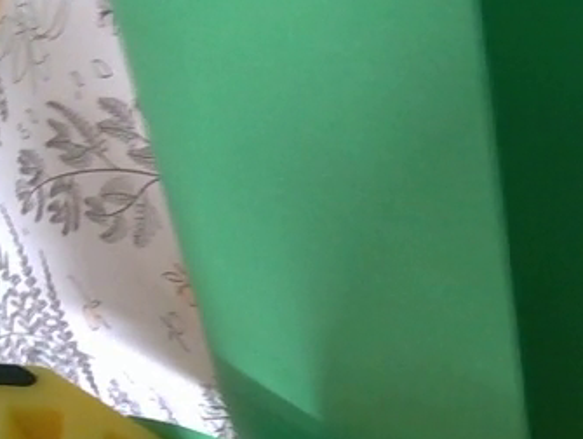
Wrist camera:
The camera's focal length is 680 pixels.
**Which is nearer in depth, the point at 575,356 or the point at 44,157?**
the point at 575,356

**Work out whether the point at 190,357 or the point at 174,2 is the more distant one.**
the point at 190,357

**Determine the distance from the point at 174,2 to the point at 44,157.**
9.2 cm

